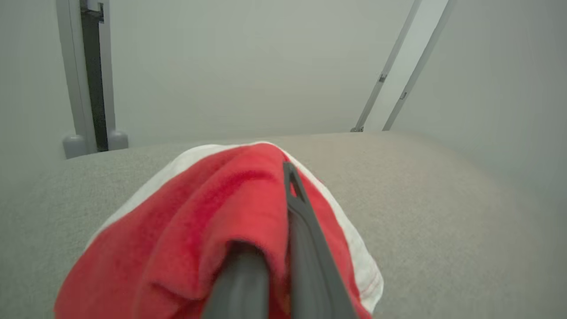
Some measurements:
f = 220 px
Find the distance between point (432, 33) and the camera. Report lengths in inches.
33.2 inches.
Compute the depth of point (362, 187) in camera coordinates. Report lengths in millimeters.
330 millimeters.
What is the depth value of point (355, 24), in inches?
29.7 inches.
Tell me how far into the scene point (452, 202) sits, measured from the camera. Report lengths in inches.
14.6 inches.
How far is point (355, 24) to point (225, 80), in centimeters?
52.0 centimeters.
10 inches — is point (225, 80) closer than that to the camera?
No.
